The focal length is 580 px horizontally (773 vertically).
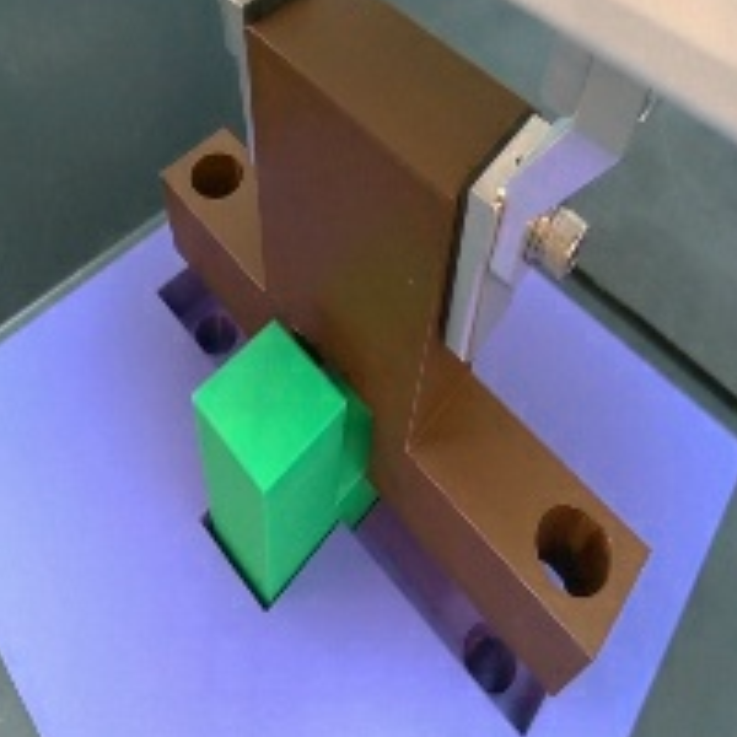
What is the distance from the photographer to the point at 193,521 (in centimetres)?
19.2

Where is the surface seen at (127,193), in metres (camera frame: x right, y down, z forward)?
(-0.138, -0.075, 0.318)

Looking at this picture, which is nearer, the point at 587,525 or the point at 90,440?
the point at 587,525

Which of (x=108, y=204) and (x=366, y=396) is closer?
(x=366, y=396)

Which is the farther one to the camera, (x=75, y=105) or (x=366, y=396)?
(x=75, y=105)

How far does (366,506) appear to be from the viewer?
0.721 ft

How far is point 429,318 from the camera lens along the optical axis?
12.7 centimetres

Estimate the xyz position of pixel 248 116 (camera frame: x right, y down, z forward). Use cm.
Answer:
(-3.0, -4.8, 14.3)

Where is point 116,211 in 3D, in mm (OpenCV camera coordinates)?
(-143, -67, 317)

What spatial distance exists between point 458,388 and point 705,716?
0.160 meters

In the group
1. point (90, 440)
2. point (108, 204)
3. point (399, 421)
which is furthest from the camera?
point (108, 204)

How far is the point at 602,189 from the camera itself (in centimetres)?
33.4

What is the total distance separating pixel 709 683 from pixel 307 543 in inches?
7.06

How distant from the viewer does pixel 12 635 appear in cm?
16.8

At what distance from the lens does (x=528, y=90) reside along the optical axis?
1.147ft

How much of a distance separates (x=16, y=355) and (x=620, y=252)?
0.306m

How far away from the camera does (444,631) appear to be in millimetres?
207

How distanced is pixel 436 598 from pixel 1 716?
0.533ft

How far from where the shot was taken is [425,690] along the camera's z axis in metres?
0.177

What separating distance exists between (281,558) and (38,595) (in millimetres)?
77

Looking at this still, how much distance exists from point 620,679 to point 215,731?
125mm

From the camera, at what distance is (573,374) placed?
0.795ft

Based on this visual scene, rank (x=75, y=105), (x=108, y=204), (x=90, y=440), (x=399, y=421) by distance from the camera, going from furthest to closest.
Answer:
1. (x=108, y=204)
2. (x=75, y=105)
3. (x=90, y=440)
4. (x=399, y=421)
